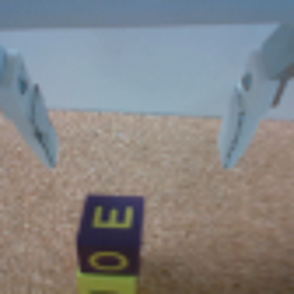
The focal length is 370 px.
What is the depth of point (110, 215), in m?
0.208
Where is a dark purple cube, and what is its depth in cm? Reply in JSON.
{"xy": [110, 236], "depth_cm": 19.9}
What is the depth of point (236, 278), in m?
0.259
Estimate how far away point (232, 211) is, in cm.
30.0
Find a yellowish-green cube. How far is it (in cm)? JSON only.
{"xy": [85, 281], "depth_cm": 22.3}
